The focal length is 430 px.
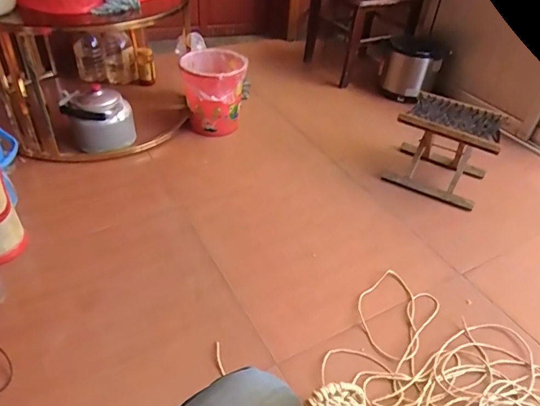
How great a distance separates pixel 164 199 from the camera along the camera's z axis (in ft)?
4.253

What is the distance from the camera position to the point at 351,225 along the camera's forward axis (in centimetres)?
132.9

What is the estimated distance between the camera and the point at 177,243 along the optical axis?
4.016ft

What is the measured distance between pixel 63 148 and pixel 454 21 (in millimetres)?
1704

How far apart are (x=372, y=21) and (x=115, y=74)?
4.150ft

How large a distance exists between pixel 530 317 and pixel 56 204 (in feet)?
4.347

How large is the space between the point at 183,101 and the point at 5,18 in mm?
695

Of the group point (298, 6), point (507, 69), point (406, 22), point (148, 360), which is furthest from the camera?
point (298, 6)

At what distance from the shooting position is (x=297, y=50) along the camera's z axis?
226.4 cm

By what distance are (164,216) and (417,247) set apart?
2.450 feet

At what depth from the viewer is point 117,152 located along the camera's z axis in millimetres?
1491

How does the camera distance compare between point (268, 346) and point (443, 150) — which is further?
point (443, 150)

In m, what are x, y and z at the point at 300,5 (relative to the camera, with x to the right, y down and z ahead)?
(0.164, -1.063, 2.318)

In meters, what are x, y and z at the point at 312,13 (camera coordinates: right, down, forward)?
(0.210, -0.922, 2.103)

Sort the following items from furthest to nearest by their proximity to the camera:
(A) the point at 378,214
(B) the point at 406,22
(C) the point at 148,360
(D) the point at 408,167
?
1. (B) the point at 406,22
2. (D) the point at 408,167
3. (A) the point at 378,214
4. (C) the point at 148,360

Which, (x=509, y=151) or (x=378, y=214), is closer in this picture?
(x=378, y=214)

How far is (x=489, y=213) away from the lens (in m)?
1.379

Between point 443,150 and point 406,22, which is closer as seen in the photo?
point 443,150

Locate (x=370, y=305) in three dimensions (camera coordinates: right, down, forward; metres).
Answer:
(0.255, 0.259, 1.091)

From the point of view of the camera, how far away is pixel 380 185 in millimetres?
1494

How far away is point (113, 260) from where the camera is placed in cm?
115.4

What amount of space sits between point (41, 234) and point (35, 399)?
0.447m

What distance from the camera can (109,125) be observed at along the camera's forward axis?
142.2cm
